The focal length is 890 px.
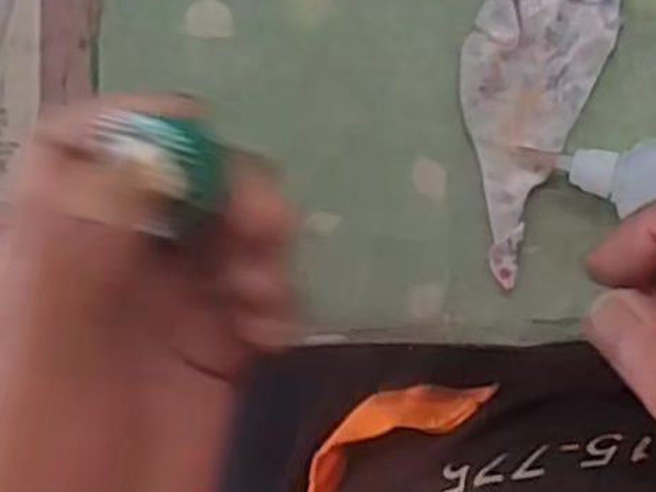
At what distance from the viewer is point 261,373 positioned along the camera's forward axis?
650mm

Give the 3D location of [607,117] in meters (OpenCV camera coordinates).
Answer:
(0.101, -0.047, 0.308)

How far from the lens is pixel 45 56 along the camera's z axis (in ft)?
1.253

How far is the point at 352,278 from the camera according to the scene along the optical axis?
0.348 metres

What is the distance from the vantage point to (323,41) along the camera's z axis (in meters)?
0.340

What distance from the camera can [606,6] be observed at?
0.296 metres

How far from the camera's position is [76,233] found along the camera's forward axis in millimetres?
250

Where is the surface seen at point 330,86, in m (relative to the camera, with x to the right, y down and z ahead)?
(0.003, -0.060, 0.341)

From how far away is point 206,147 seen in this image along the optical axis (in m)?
0.253

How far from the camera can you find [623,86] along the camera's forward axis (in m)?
0.305

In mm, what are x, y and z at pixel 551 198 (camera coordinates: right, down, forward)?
(82, -17, 321)

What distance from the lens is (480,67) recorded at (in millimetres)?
316
